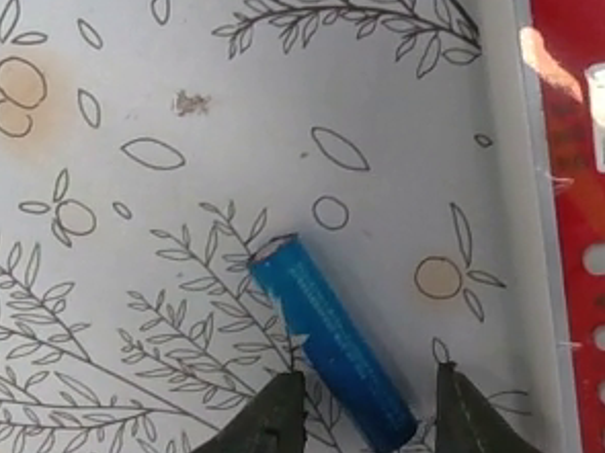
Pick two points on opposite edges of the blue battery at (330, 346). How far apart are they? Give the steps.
Actual span ≈ 1.0 cm
Edge pixels: (308, 361), (356, 330)
Span in the image = sqrt((356 - 308)^2 + (361 - 330)^2) = 57 px
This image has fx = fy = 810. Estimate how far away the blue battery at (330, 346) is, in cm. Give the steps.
Distance from the camera = focal length * actual span / span in the image = 810 * 1.0 / 57 = 14.2 cm
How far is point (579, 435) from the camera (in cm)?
13.5
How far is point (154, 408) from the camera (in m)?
0.154
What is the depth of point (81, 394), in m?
0.154
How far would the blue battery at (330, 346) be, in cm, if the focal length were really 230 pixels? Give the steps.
Distance from the camera = focal length * actual span / span in the image = 230 * 1.0 / 57 = 4.0 cm
